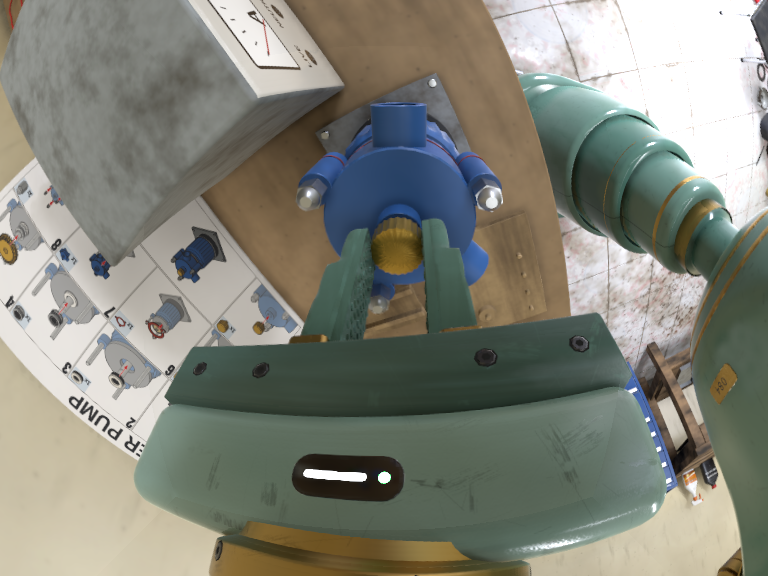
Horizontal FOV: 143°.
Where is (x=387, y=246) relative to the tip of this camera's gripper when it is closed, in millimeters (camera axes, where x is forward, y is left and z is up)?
(-10, 5, -4)

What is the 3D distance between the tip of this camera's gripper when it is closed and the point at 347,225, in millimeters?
36

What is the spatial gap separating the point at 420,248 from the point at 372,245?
2.2cm

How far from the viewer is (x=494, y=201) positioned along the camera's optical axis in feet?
0.451

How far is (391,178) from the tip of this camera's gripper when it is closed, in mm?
33

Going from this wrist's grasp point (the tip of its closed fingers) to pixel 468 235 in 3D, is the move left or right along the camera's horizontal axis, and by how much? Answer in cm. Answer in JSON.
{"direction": "right", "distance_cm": 4.1}

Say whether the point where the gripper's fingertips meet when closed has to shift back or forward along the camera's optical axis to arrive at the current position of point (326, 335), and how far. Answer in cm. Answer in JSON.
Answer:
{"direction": "back", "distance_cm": 6.0}

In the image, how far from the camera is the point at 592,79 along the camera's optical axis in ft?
2.479

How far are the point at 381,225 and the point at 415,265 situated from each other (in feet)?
0.082

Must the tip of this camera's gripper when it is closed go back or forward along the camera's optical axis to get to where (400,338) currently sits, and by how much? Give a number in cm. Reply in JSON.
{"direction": "back", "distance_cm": 8.3}

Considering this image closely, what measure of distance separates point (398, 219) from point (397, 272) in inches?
1.00

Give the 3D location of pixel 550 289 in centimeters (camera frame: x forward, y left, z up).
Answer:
(37.6, -22.5, -0.2)

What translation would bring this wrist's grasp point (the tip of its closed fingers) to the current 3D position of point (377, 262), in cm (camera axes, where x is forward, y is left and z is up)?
(-0.5, 1.0, -1.1)

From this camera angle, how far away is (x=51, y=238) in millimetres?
187

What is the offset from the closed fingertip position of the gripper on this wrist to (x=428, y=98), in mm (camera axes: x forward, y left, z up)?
(94, -34, 151)

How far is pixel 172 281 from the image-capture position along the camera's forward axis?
0.302 m

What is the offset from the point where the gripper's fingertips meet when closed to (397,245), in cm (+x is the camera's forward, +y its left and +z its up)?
(-1.1, 0.1, -0.4)

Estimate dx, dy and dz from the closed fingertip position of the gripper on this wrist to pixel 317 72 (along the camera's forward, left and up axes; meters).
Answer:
(0.033, 0.056, 0.135)

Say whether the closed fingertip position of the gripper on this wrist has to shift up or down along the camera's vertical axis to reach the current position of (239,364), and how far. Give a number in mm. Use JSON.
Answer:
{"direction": "down", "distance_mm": 42}

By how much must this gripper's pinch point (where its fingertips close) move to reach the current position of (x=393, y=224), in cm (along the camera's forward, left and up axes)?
(-1.1, 0.3, 0.6)
